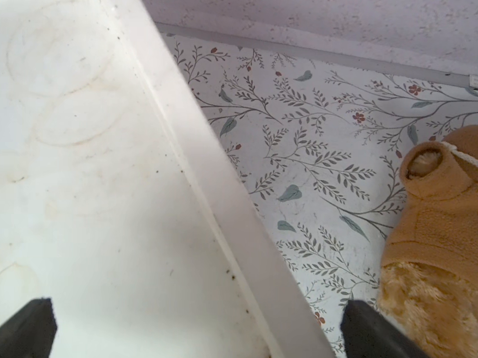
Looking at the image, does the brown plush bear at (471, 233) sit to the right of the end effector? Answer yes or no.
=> yes
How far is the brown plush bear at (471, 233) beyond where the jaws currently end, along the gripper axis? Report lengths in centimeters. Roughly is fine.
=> approx. 15 cm
